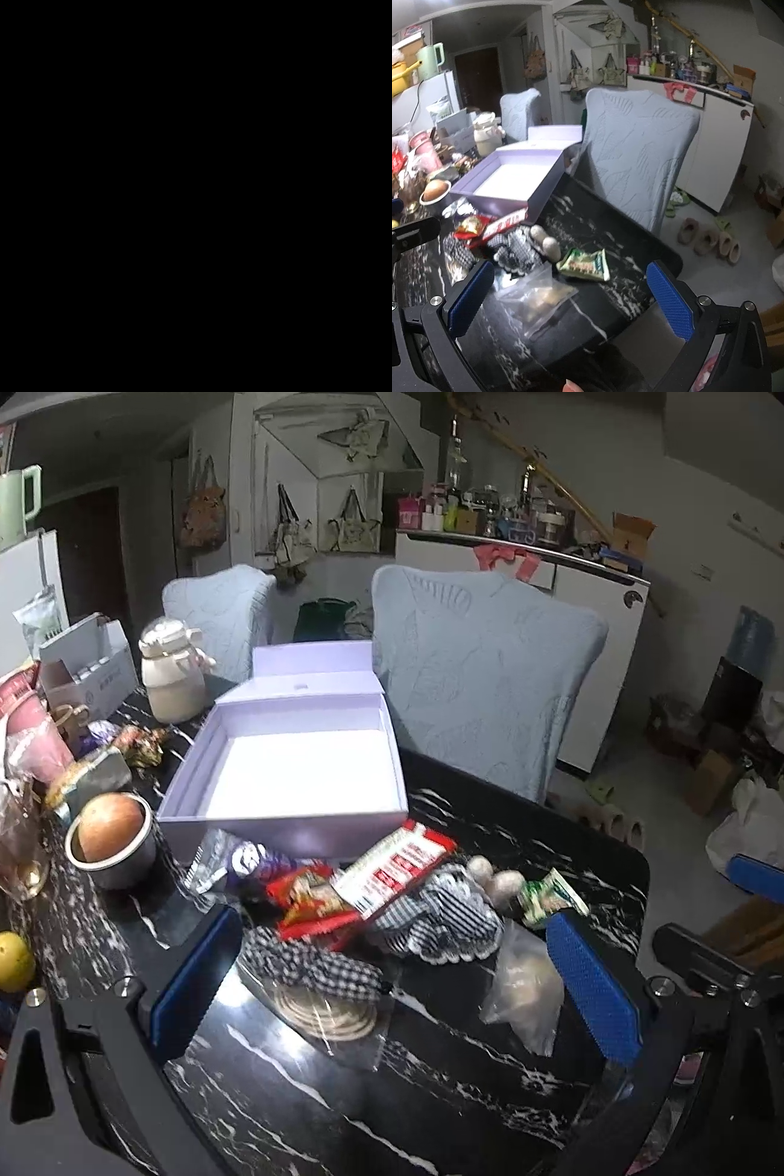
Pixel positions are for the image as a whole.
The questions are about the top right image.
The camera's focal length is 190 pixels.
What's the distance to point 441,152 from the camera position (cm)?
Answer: Approximately 53.6 cm
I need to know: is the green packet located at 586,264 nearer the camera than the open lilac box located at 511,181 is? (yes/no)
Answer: Yes
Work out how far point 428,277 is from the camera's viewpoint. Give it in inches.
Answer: Approximately 8.8 in
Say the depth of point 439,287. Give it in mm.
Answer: Approximately 212 mm
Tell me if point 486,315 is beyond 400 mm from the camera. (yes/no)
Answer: No
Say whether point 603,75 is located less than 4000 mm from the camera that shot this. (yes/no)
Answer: Yes
